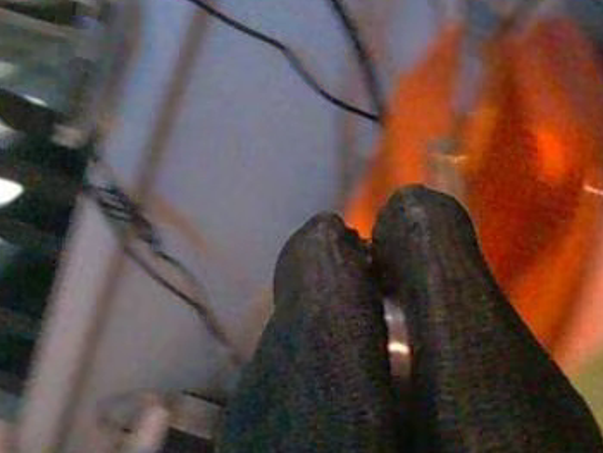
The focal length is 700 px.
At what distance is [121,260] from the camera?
22.24 inches

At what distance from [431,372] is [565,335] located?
210mm

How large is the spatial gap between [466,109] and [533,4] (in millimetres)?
149

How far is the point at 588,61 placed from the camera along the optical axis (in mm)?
307

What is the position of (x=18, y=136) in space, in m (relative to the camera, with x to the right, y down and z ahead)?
(-0.244, -0.077, 0.601)

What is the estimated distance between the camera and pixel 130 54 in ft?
1.52

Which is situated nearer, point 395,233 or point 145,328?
point 395,233

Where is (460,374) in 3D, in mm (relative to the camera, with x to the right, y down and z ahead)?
(14, 14, 63)

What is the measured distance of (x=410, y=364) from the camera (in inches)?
2.76

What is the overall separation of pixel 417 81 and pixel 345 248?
1.061 ft

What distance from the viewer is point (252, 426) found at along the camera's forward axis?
0.215 ft

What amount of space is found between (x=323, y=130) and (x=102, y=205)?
0.18 meters

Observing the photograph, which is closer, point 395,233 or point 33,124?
point 395,233

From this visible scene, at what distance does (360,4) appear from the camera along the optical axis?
43.7 centimetres

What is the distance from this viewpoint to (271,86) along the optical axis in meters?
0.47

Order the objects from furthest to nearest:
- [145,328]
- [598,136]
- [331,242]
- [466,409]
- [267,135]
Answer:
[145,328], [267,135], [598,136], [331,242], [466,409]

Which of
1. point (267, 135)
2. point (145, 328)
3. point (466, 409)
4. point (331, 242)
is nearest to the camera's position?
point (466, 409)

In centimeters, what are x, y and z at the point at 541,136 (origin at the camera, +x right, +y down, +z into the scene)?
(10.8, -4.0, 30.8)

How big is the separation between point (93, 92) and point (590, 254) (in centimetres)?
31.8

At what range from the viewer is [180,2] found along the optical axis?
0.45m

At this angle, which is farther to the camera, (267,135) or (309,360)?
(267,135)

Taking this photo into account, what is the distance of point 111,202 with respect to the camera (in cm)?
52.0

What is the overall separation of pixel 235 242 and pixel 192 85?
13.1 centimetres
